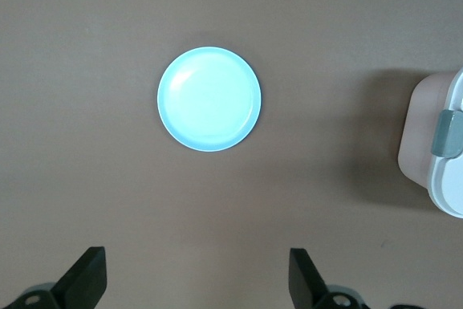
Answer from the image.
The gripper's remaining advance to be level with the box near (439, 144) is 10.6 inches.
Getting the TCP in line with the box takes 12.6 inches to the right and 1.7 inches up.
The gripper's remaining advance to be level with the blue plate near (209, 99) is 16.2 inches.
